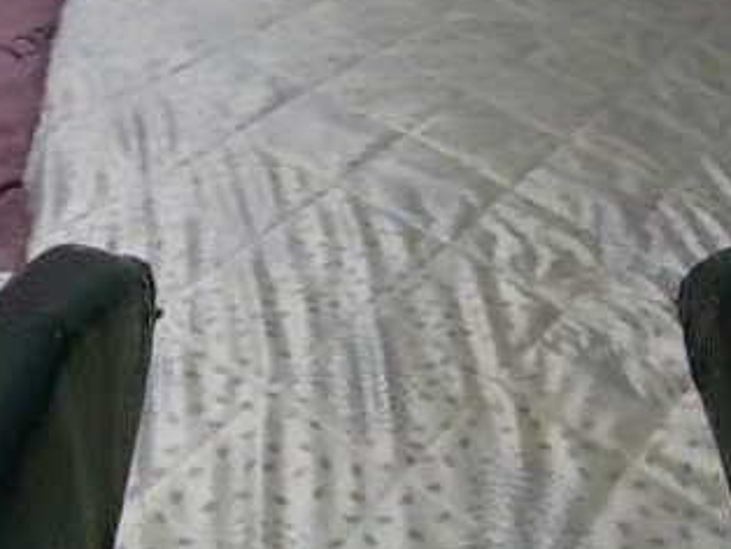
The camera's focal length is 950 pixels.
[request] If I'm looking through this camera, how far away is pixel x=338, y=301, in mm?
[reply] 606 millimeters
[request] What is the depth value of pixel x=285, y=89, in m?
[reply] 0.773 meters
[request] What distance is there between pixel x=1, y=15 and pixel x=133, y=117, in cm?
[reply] 15.3 centimeters
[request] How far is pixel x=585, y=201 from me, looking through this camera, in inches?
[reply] 28.6 inches
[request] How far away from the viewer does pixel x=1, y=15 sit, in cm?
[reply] 74.9 centimeters
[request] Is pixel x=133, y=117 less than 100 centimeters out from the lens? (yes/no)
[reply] yes
